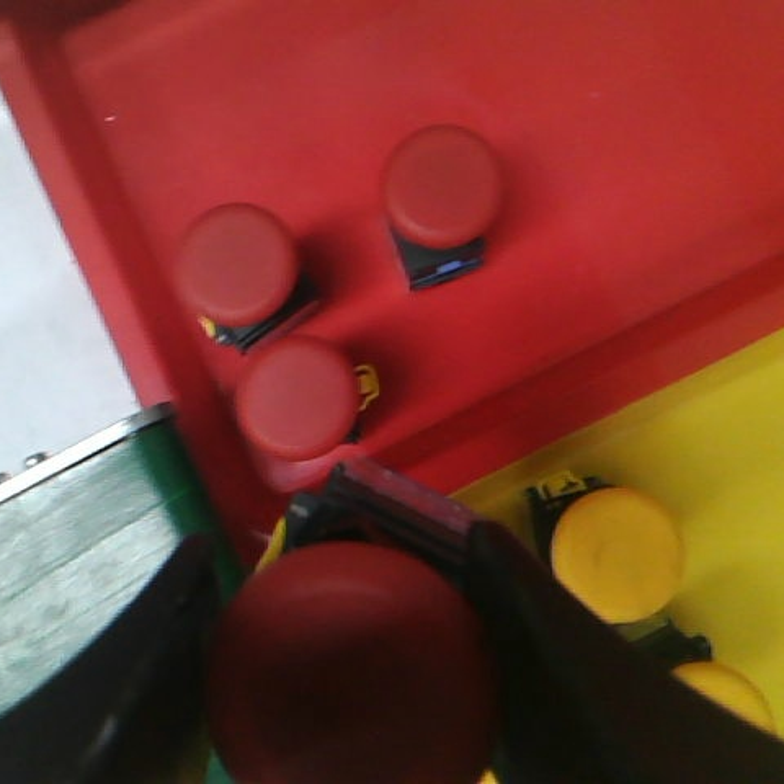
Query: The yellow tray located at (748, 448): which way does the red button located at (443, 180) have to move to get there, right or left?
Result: right
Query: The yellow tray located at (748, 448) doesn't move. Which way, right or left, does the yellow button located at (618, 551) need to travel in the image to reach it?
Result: right
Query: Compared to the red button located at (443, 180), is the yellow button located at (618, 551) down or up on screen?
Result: down
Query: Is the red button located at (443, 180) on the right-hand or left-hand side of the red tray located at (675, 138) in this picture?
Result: left
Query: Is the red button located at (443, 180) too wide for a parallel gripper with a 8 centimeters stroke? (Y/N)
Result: N
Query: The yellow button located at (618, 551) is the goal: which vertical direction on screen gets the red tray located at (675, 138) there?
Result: down
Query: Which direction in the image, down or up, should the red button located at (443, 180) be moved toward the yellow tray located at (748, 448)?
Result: down
